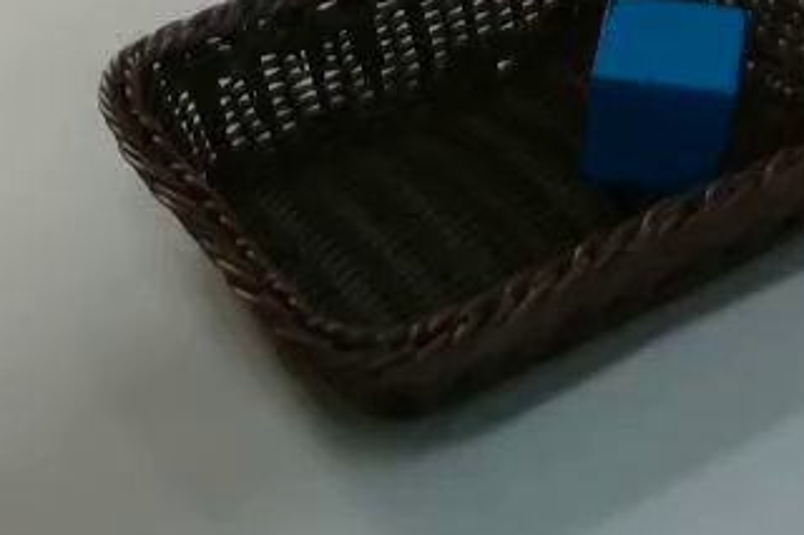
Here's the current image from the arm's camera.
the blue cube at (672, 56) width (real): 4.9cm
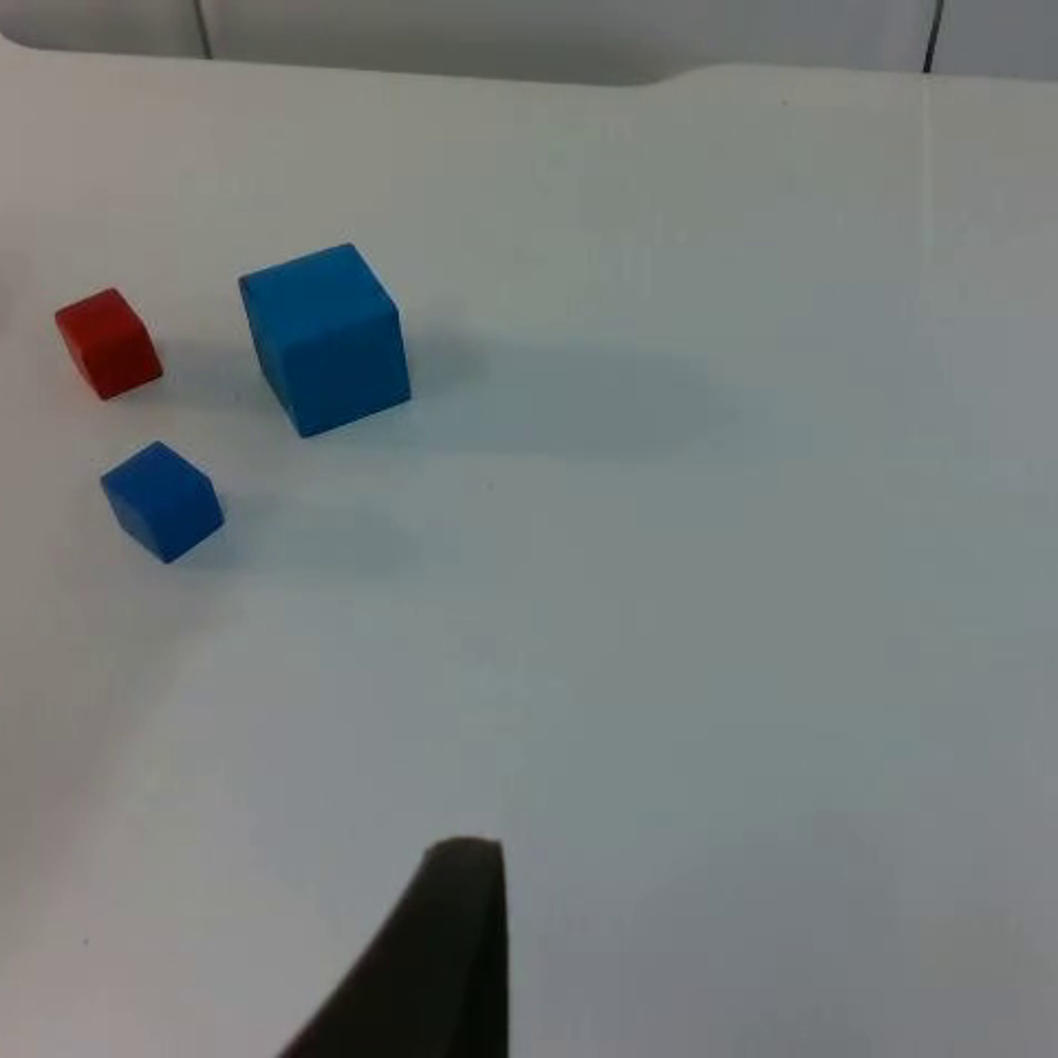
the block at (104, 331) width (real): 3.2cm
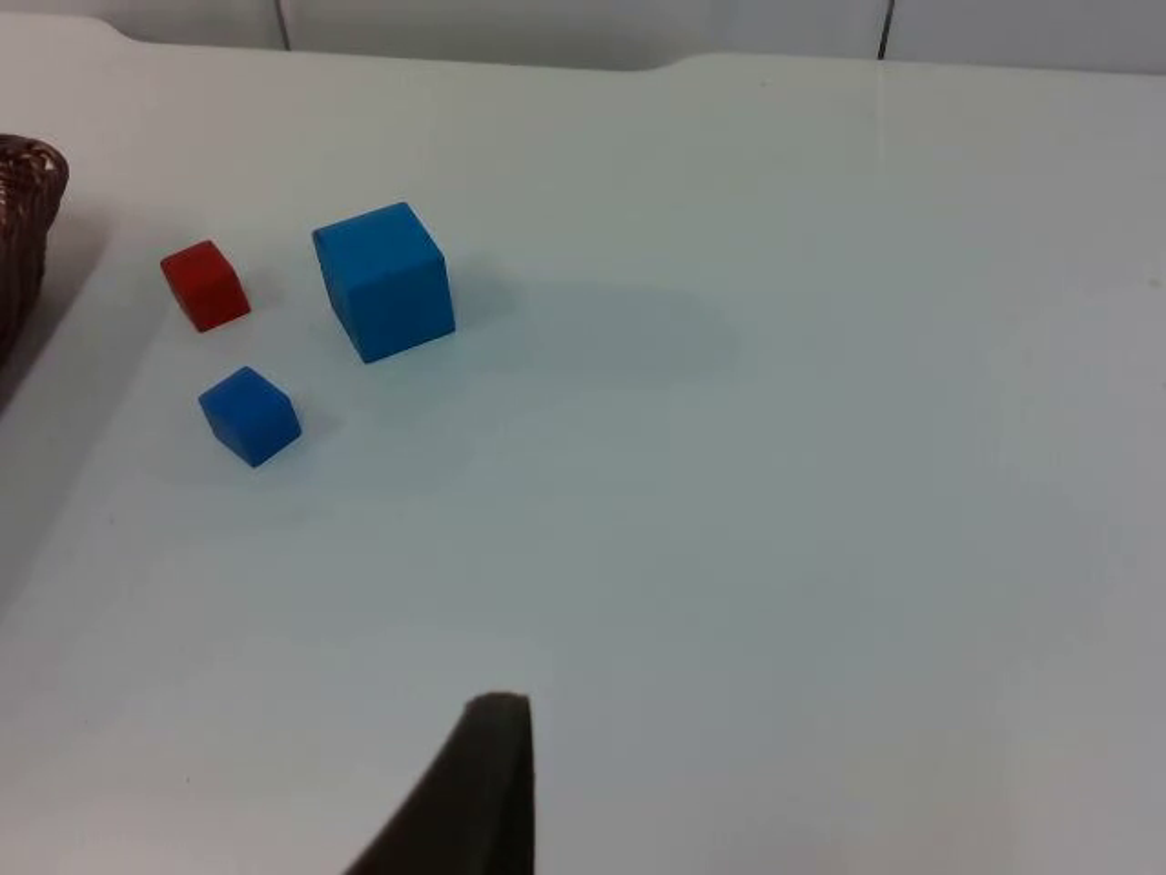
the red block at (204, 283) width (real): 3.0cm
